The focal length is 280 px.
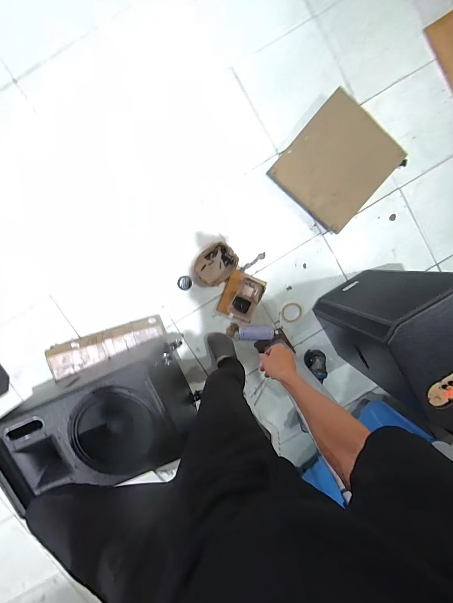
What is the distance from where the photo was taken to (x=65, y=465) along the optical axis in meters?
0.944

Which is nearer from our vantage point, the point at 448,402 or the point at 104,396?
the point at 448,402

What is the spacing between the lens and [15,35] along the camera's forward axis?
3.665ft

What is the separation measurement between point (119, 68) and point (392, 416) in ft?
6.140

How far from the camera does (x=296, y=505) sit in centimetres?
43.4

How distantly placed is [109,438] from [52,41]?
1567 mm

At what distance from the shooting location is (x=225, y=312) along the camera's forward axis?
129.4 centimetres

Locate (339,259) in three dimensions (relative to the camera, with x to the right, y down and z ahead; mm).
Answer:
(510, -190, 1277)

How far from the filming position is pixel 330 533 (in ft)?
1.305

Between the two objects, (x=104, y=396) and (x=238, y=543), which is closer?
(x=238, y=543)

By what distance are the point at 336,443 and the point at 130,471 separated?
78.4 cm

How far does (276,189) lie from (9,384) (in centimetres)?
146.0

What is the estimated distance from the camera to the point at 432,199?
1.234m

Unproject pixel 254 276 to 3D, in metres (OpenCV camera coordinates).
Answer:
(0.126, -0.112, 1.283)

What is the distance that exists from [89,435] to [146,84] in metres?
1.408

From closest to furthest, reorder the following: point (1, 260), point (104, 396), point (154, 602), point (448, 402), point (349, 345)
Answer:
point (154, 602), point (448, 402), point (104, 396), point (349, 345), point (1, 260)

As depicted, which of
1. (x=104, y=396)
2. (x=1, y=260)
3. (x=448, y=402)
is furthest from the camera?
(x=1, y=260)

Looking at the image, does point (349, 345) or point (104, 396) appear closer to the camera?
point (104, 396)

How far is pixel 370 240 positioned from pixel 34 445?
4.963 ft

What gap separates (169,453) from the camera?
88.7 cm

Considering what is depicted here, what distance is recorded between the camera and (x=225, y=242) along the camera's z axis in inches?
48.73

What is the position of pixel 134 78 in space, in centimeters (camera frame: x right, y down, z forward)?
(-39.7, -96.4, 122.2)

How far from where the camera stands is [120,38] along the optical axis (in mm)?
1209
